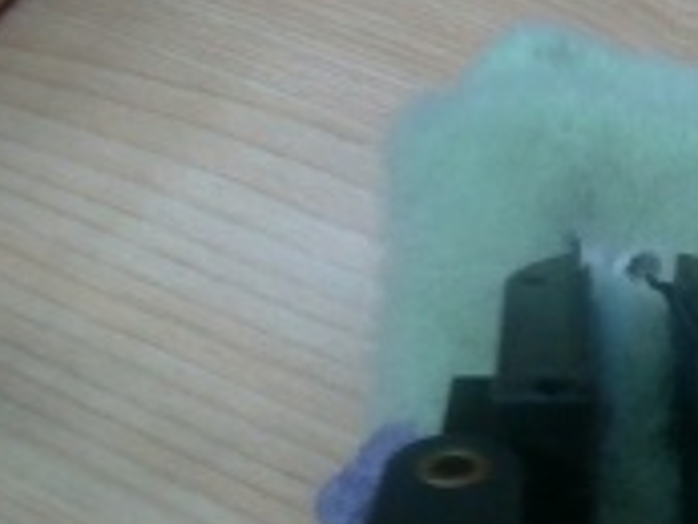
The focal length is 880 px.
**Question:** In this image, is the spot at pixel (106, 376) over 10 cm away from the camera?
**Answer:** yep

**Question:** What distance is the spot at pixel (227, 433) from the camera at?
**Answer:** approx. 15.6 cm

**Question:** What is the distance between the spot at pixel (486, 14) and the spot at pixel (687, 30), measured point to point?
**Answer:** approx. 4.3 cm

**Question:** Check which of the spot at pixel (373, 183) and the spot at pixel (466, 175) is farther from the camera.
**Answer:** the spot at pixel (373, 183)

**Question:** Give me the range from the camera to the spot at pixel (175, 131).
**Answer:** approx. 19.5 cm

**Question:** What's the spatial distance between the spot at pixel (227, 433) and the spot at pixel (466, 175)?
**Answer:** approx. 7.9 cm

